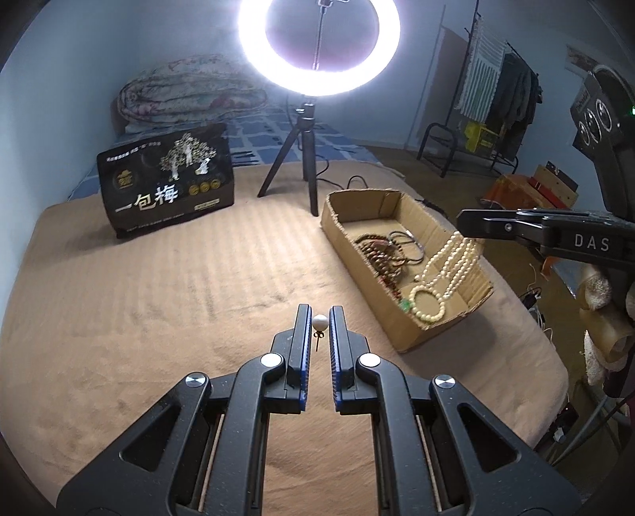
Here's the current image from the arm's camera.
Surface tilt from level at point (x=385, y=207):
85 deg
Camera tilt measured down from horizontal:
43 deg
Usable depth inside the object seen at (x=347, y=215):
5.7 cm
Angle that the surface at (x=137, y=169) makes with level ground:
66 deg
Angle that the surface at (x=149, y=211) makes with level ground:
88 deg
